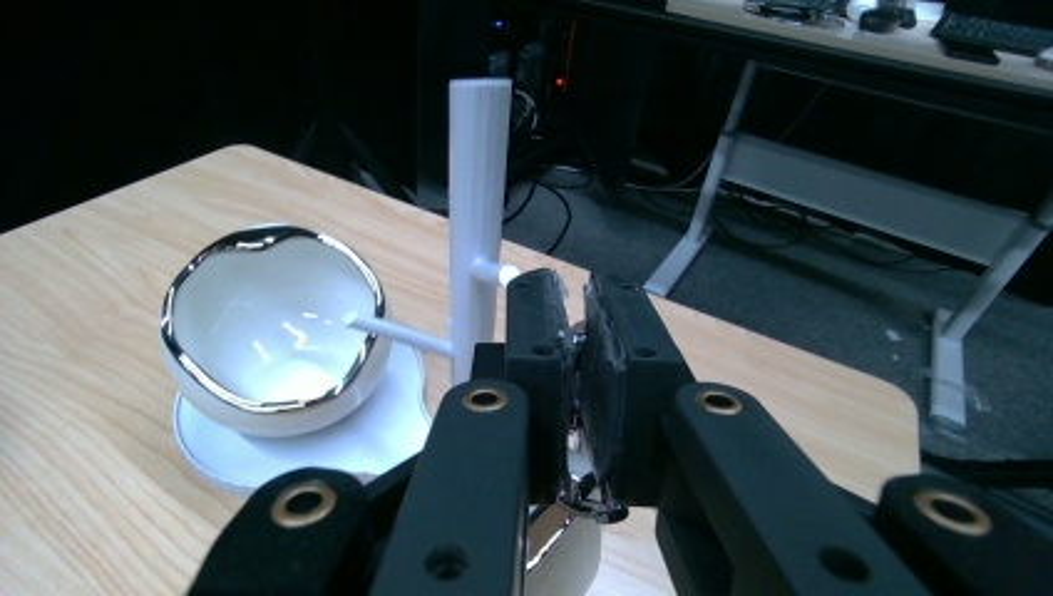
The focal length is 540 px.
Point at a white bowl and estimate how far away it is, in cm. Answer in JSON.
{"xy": [276, 368], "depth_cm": 37.6}
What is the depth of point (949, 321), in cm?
141.2
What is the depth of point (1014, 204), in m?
1.36
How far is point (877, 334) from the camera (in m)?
1.45
